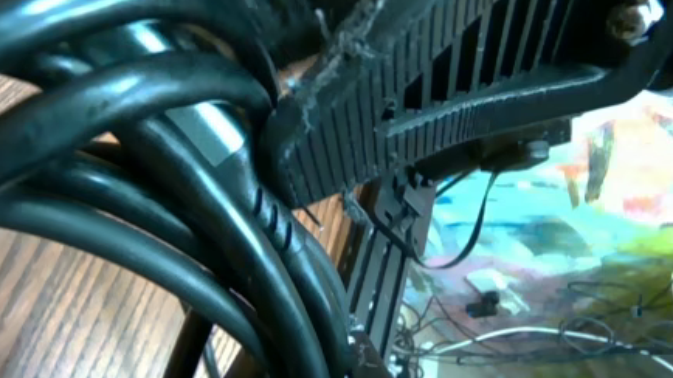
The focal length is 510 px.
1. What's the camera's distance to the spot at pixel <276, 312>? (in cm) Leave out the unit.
7.0
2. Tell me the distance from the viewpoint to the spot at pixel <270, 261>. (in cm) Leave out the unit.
7.0
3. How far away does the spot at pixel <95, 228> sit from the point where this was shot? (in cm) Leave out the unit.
6.2
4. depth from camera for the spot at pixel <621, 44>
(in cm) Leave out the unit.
8.5
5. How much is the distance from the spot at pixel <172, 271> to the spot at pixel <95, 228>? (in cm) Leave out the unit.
1.2
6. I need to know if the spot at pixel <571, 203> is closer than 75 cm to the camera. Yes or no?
No
